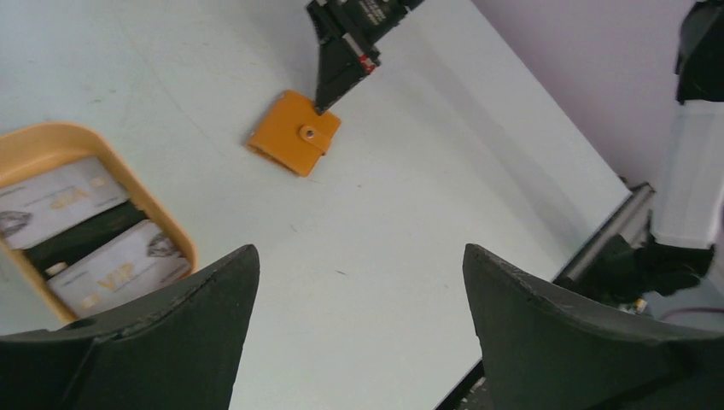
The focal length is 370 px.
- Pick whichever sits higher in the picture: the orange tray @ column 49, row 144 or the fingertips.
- The orange tray @ column 49, row 144
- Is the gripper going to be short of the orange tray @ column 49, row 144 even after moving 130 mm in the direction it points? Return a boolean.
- True
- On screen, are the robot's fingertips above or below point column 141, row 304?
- Above
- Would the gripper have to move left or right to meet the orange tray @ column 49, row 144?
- Left
